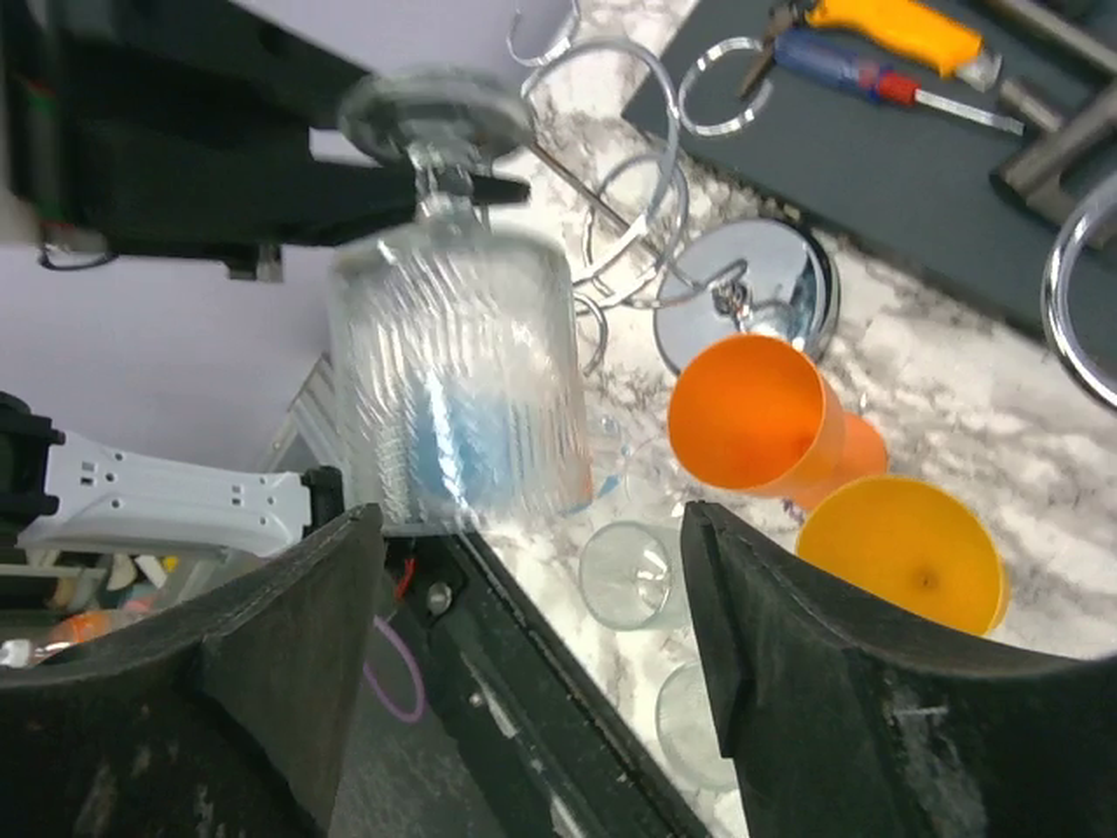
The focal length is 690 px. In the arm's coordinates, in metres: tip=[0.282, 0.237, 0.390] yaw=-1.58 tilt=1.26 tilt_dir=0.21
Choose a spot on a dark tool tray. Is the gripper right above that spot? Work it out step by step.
Dark tool tray: at (885, 175)
Going straight down, the gripper lands at: (882, 600)
Error right in the image ≈ 0.053 m
Error up in the image ≈ 0.269 m
Image right, in the arm's axes = (cos(yaw), sin(yaw)) = (cos(-1.58), sin(-1.58)) = (-0.009, -1.000)
Image up, in the arm's axes = (-sin(yaw), cos(yaw)) = (1.000, -0.009)
Move = error right · image right + error up · image up = 0.053 · (-0.009, -1.000) + 0.269 · (1.000, -0.009) = (0.269, -0.055) m
Target = tip + move = (0.282, 0.237) + (0.269, -0.055) = (0.551, 0.182) m
Distance to move = √(0.269² + (-0.055)²) = 0.275 m
Lined up (within 0.02 m)? 0.275 ≥ 0.02, so no
